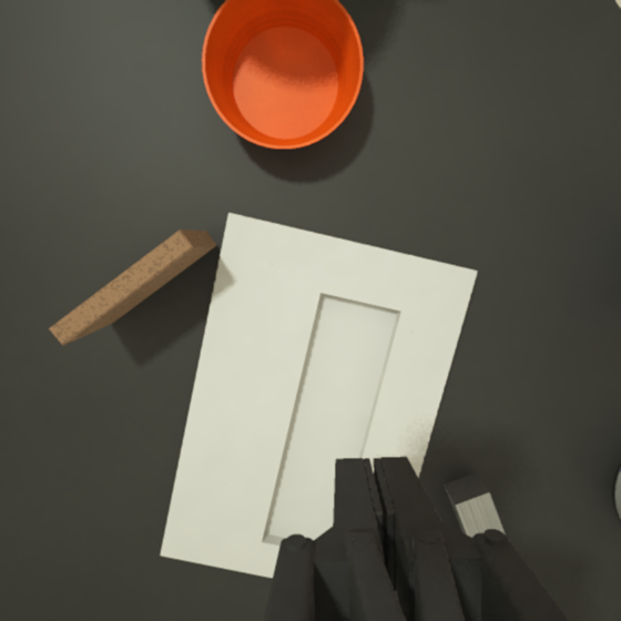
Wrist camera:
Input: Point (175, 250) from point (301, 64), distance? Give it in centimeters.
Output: 11 centimetres
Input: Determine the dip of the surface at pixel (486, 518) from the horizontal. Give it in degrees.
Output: 0 degrees
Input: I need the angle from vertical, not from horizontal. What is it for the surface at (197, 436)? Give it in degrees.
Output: 90 degrees
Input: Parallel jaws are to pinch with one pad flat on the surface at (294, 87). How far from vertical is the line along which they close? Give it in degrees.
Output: 0 degrees
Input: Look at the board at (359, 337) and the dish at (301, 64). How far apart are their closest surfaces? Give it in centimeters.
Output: 3 centimetres
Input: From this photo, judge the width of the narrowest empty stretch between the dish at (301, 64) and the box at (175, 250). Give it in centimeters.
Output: 5 centimetres
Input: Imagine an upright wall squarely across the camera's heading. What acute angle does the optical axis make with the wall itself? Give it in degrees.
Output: 9 degrees
